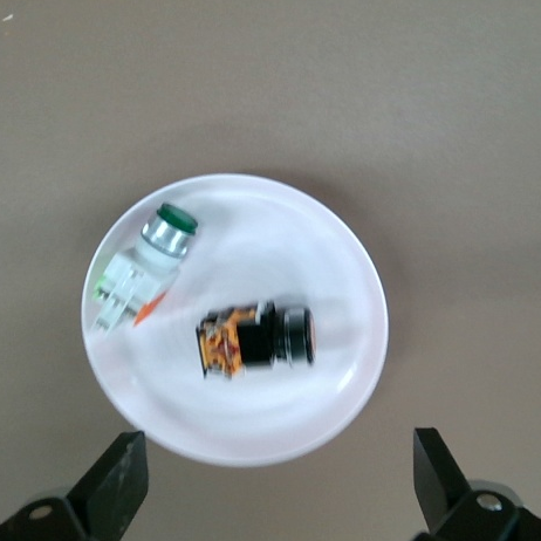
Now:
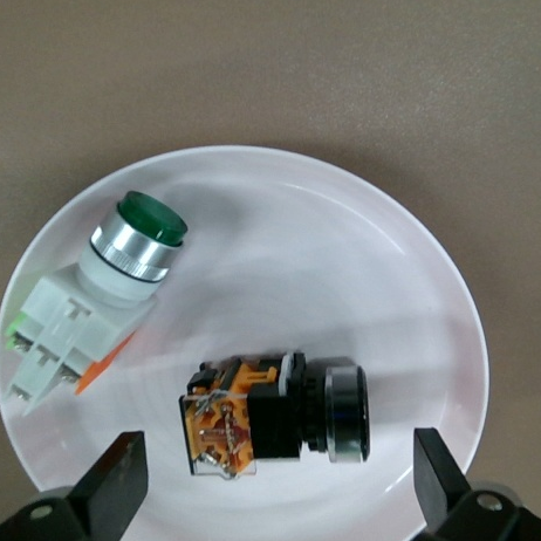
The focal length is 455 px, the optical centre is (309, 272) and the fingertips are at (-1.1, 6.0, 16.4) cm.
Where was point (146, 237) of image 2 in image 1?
[175, 229]
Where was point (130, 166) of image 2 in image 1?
[163, 188]
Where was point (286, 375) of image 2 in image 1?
[260, 312]
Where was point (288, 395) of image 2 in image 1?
[261, 324]
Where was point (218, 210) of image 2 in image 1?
[217, 213]
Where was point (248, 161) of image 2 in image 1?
[235, 183]
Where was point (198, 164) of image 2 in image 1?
[204, 186]
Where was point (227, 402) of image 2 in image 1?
[225, 329]
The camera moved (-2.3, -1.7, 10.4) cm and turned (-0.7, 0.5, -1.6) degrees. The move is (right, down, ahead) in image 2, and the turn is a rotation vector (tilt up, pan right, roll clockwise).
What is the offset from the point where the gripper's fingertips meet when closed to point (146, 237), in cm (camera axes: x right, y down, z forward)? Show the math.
Same point in image 1: (175, 229)
Lens distortion: small
With the camera's turn undone = (175, 229) rotated by (0.7, -0.5, 1.6) degrees = (172, 219)
Shift in x = 172 - 146 = 26 px
Pixels from centre = 172 - 309 = -137 px
Depth = (focal length · move right - pixels from centre · move ahead) / shift = (455 · (-2.3) - (-137) · 10.4) / 26 = (-1046.5 - (-1424.8)) / 26 = 378.3 / 26 = 14.6 cm
Right of the camera = (x - centre x) · depth / focal length = (146 - 309) · 14.6 / 455 = -5.2 cm
Down from the camera = (y - centre y) · depth / focal length = (237 - 272) · 14.6 / 455 = -1.1 cm
From the fingertips = (right, down, depth) - fingertips = (-5.2, -1.1, 14.6) - (-1.1, 6.0, 16.4) = (-4.1, -7.1, -1.8) cm
Is that point where the fingertips would close? no
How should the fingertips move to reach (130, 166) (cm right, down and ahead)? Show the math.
Same point in image 1: (163, 188)
Lens distortion: small
With the camera's turn undone = (163, 188) rotated by (0.7, -0.5, 1.6) degrees = (161, 178)
Shift in x = 161 - 130 = 31 px
Pixels from centre = 161 - 309 = -148 px
Depth = (focal length · move right - pixels from centre · move ahead) / shift = (455 · (-2.3) - (-148) · 10.4) / 31 = (-1046.5 - (-1539.2)) / 31 = 492.7 / 31 = 15.9 cm
Right of the camera = (x - centre x) · depth / focal length = (130 - 309) · 15.9 / 455 = -6.3 cm
Down from the camera = (y - centre y) · depth / focal length = (166 - 272) · 15.9 / 455 = -3.7 cm
From the fingertips = (right, down, depth) - fingertips = (-6.3, -3.7, 15.9) - (-1.1, 6.0, 16.4) = (-5.2, -9.7, -0.5) cm
Is that point where the fingertips would close? no
